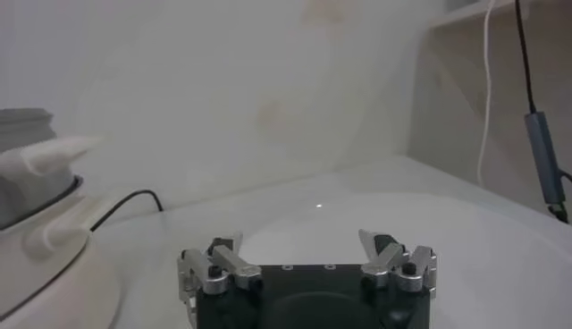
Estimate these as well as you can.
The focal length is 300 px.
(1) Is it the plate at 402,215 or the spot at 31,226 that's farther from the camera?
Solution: the plate at 402,215
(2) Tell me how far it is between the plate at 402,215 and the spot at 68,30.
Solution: about 61.4 centimetres
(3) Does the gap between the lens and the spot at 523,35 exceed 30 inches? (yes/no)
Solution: no
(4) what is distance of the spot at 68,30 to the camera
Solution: about 50.0 centimetres
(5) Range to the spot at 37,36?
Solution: about 50.2 centimetres
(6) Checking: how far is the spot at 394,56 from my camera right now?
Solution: about 59.6 centimetres
